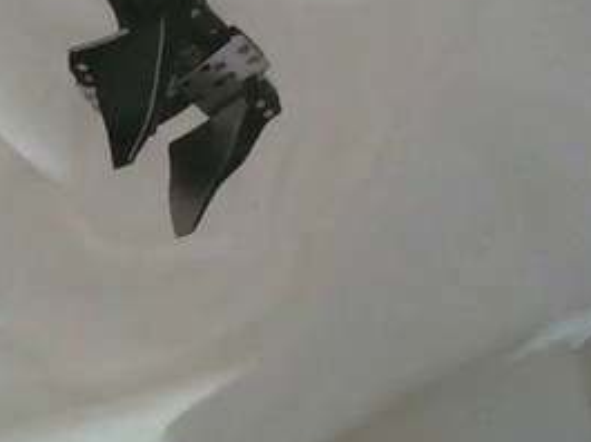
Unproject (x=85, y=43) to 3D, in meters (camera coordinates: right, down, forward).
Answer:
(-0.073, -0.062, 0.297)

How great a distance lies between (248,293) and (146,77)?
80 mm

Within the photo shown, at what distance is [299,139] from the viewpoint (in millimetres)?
272

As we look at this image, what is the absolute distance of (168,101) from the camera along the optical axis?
0.933 ft

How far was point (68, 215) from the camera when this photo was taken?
0.30 metres

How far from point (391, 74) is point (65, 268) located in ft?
0.41

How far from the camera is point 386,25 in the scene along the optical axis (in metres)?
0.27

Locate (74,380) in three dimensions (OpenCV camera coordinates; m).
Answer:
(-0.072, 0.052, 0.281)

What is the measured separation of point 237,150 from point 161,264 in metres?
0.04

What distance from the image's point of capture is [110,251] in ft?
0.95

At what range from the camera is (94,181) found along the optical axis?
29.3cm

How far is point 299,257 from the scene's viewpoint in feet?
0.87

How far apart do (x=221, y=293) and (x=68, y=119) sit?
83mm

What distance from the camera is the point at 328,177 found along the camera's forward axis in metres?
0.27

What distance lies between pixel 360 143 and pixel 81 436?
0.13 meters

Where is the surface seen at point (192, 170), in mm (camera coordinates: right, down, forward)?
(-33, -16, 281)

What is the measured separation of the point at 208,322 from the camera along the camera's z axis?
10.70 inches
